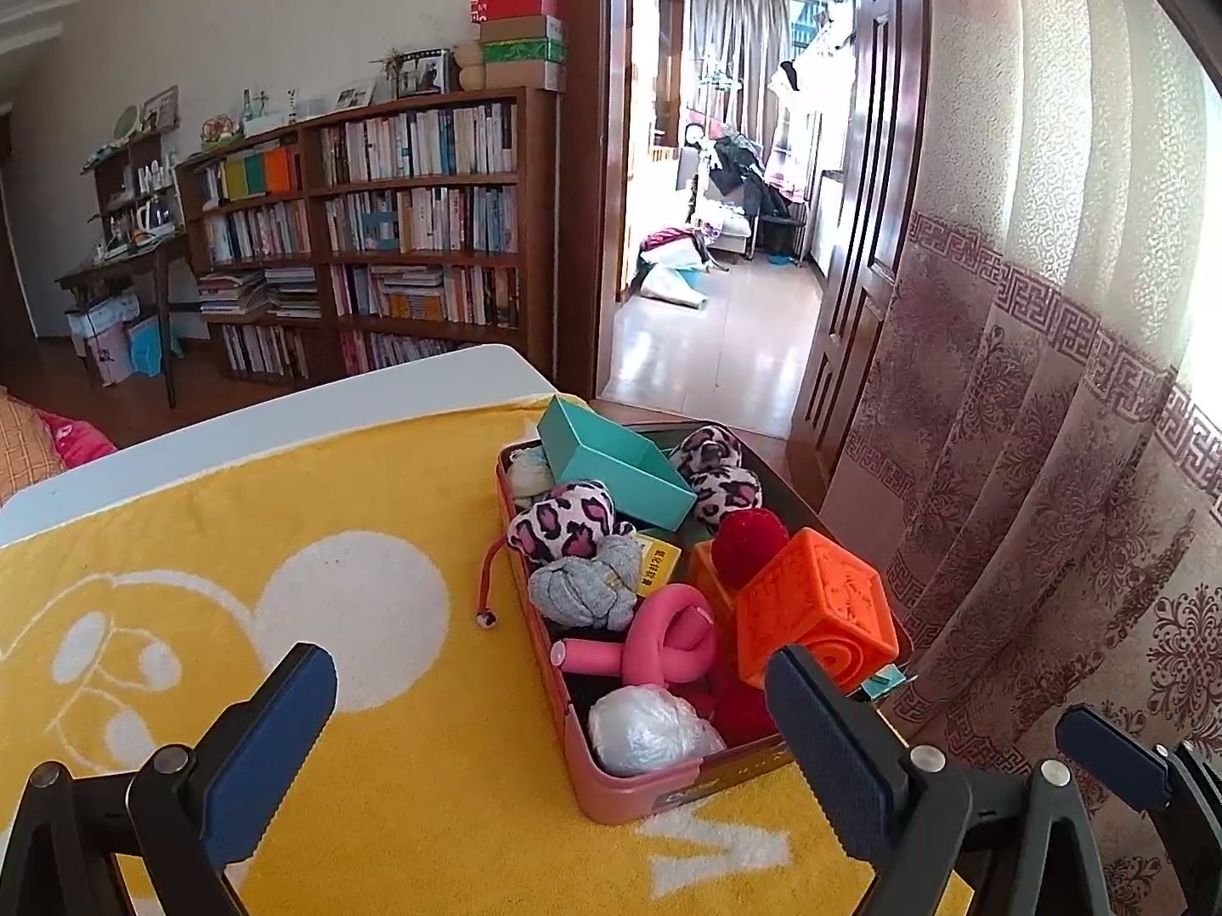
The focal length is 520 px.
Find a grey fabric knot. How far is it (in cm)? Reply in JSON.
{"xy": [585, 590], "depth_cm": 22.0}
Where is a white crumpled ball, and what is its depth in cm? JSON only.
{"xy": [648, 732], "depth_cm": 18.2}
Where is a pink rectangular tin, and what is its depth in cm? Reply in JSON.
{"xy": [630, 790], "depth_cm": 18.0}
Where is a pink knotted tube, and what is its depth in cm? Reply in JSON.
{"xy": [666, 647], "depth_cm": 23.0}
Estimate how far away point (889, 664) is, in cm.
18.3
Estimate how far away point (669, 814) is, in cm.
21.2
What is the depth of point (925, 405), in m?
0.652
